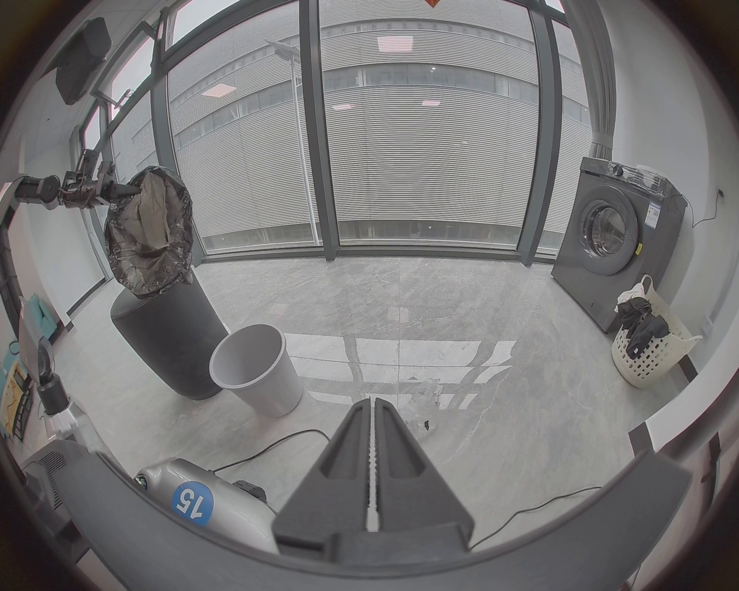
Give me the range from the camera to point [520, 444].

The depth is 41.1 cm.

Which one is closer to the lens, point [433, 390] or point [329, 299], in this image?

Pretty sure it's point [433, 390].

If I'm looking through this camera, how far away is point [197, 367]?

The depth is 51.5 cm.

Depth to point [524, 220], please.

Close to 119.0 cm.

